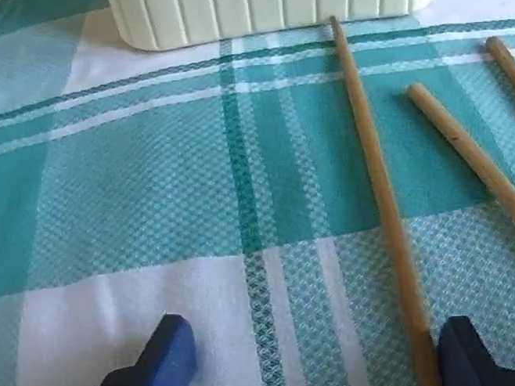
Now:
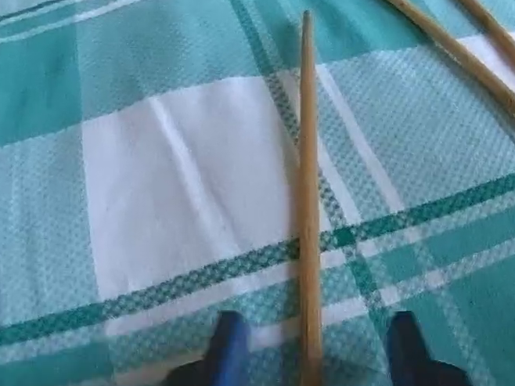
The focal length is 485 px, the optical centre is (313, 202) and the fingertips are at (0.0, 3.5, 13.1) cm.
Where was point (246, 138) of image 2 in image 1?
[203, 358]
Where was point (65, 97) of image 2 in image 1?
[16, 251]
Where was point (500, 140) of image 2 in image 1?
out of view
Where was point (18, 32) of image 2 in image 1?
out of view
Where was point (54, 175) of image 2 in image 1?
out of view
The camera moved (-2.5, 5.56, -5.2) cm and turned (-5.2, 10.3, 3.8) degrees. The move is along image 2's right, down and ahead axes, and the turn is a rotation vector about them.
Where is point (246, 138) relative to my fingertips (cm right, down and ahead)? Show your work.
In image 1: (203, 358)
Lens distortion: large, but it has little effect on this depth
Without the rotation = (203, 358) rotated by (5.2, -10.3, -3.8) degrees = (120, 328)
Shift in y = 328 − 138 = 190 px
Pixels from centre = 328 − 202 = 126 px
Depth = (focal length × move down − pixels from centre × move ahead) ÷ shift = (485 × 5.56 − 126 × (-5.2)) ÷ 190 = (2696.6 − (-655.2)) ÷ 190 = 3351.8 ÷ 190 = 17.6 cm
Right of the camera = (x − centre x) × depth ÷ focal length = (246 − 313) × 17.6 ÷ 485 = -2.4 cm
Down from the camera = (y − centre y) × depth ÷ focal length = (138 − 202) × 17.6 ÷ 485 = -2.3 cm
From the fingertips = (right, down, depth) − fingertips = (-2.4, -2.3, 17.6) − (0.0, 3.5, 13.1) = (-2.4, -5.8, 4.5) cm
Is that point where the fingertips would close? no
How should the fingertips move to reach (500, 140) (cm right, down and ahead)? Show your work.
In image 1: out of view, so can't triangulate
Depth by eye ≈ 18.0 cm
Right of the camera ≈ 7.4 cm
Down from the camera ≈ -2.4 cm
From the fingertips = (right, down, depth) − fingertips = (7.4, -2.4, 18.0) − (0.0, 3.5, 13.1) = (7.4, -5.9, 4.9) cm
Is that point where the fingertips would close? no
